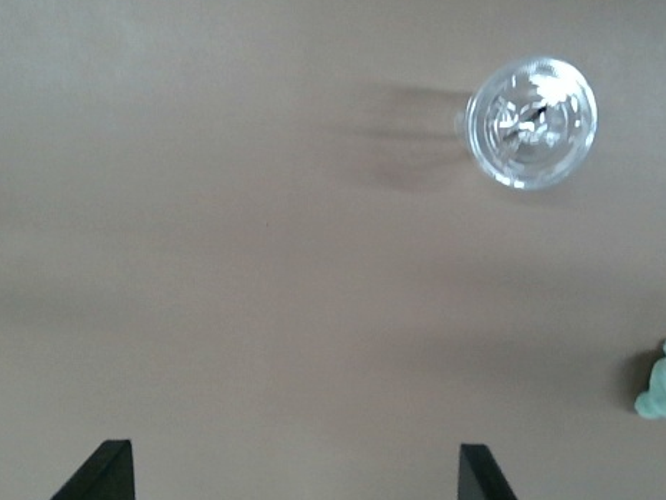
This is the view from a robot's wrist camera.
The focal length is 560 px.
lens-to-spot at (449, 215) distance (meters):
0.580
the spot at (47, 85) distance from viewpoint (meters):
0.550
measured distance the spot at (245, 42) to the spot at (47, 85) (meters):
0.201
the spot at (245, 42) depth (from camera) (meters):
0.541
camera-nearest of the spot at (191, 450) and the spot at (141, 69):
spot at (141, 69)
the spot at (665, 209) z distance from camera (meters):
0.579
